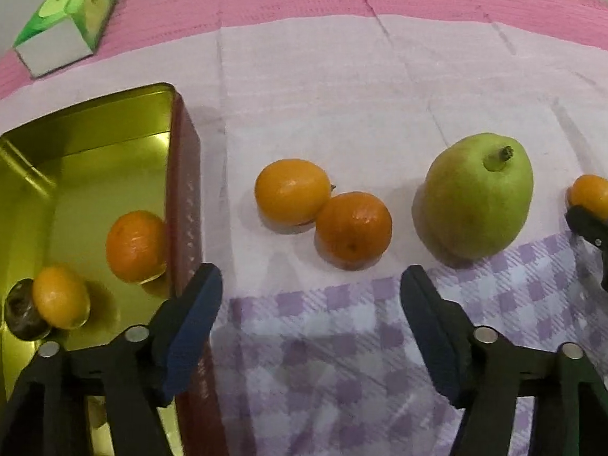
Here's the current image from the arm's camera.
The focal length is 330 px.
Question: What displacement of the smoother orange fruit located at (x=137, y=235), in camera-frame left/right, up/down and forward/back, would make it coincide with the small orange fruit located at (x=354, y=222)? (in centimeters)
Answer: 10.6 centimeters right, 0.7 centimeters up, 0.5 centimeters forward

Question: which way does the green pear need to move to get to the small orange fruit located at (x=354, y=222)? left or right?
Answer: Left

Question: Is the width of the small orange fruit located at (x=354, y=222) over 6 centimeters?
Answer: No

